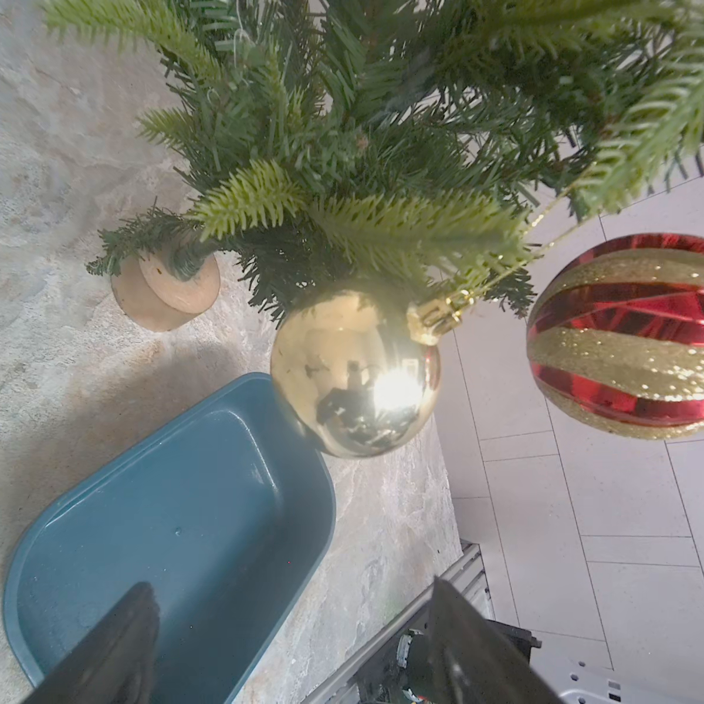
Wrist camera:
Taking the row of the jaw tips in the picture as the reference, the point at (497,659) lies below it.
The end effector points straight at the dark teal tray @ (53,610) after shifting 6.0 inches to the left and 5.9 inches down.
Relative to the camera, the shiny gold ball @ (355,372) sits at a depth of 4.6 inches.
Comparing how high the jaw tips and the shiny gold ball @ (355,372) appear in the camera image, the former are lower.
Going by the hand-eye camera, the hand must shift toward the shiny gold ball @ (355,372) up.
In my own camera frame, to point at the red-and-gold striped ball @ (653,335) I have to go up.
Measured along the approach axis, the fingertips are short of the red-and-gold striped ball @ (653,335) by 2.5 inches.
